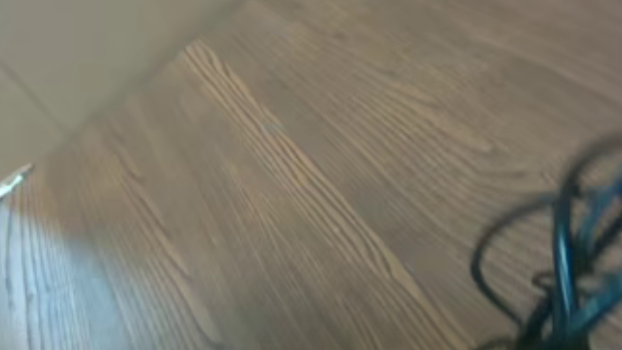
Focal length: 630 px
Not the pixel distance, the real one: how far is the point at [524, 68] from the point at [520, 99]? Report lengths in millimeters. Just about 37 mm.
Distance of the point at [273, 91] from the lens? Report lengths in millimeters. Approximately 725 mm.
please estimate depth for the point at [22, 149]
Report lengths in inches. About 33 in from the camera.
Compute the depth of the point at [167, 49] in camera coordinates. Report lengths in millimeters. Looks like 877 mm.
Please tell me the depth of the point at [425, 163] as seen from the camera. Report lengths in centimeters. Approximately 57 cm.
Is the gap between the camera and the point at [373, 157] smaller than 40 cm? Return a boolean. False
